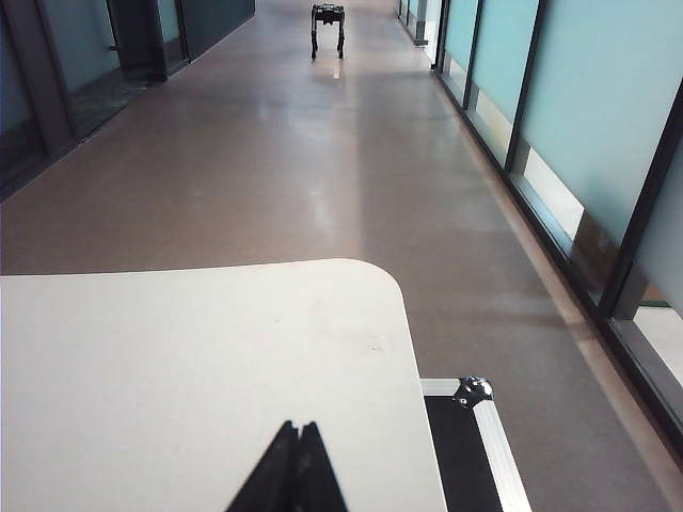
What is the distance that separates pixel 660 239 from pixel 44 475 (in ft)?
4.183

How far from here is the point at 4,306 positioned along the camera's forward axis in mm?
348

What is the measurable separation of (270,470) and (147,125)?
3.014m

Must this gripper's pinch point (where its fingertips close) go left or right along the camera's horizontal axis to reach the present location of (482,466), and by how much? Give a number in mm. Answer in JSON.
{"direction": "right", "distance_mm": 149}

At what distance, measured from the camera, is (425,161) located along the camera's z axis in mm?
2475

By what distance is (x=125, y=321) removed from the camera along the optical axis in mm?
338

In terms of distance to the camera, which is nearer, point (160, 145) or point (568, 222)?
point (568, 222)

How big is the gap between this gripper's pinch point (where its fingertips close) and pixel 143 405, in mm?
218

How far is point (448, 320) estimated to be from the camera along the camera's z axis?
145.0 centimetres

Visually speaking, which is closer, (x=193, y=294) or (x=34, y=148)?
(x=193, y=294)

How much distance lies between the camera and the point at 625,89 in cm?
131.2

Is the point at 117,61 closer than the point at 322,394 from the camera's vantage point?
No

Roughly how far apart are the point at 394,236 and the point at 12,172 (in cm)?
162.2

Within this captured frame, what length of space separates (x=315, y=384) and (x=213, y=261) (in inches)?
57.21

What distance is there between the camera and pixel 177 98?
3195 mm

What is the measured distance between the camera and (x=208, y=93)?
130.18 inches

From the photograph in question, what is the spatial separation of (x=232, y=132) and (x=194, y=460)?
2.655 meters

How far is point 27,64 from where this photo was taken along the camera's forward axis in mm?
2056

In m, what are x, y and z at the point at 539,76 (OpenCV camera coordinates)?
(0.738, -0.686, 1.878)

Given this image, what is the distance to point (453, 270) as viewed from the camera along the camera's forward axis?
5.498 ft

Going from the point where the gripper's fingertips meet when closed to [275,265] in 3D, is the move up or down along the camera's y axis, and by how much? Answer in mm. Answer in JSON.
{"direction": "up", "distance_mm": 28}

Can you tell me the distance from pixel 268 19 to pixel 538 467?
19.452 ft

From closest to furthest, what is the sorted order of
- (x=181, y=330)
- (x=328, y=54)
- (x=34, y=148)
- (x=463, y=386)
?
(x=181, y=330) → (x=463, y=386) → (x=34, y=148) → (x=328, y=54)

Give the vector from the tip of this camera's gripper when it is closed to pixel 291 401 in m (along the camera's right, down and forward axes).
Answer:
(-0.024, 0.049, 0.188)

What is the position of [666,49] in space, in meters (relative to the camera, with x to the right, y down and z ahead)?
(0.749, -0.482, 1.139)

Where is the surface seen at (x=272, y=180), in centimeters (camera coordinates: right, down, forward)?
(-34.4, -33.9, 222.8)

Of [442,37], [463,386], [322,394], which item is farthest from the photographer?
[442,37]
